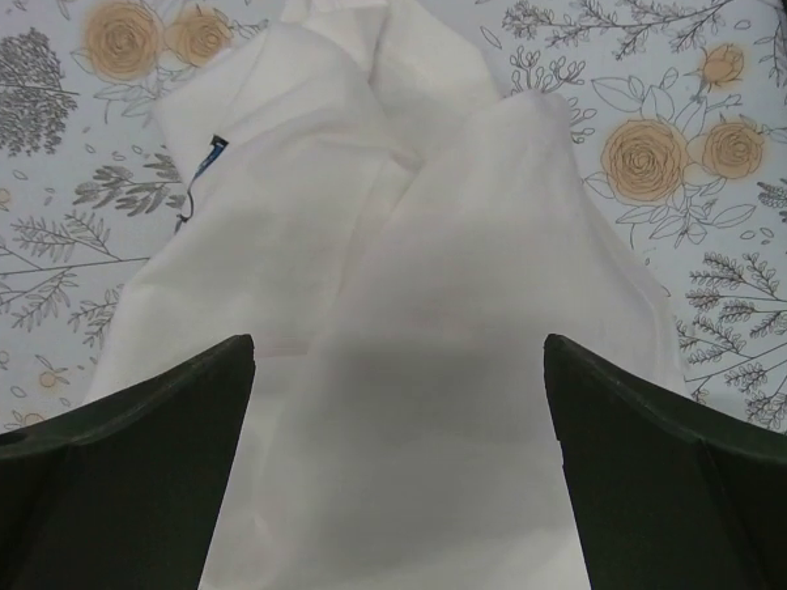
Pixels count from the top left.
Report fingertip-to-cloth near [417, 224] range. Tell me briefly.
2.2 inches away.
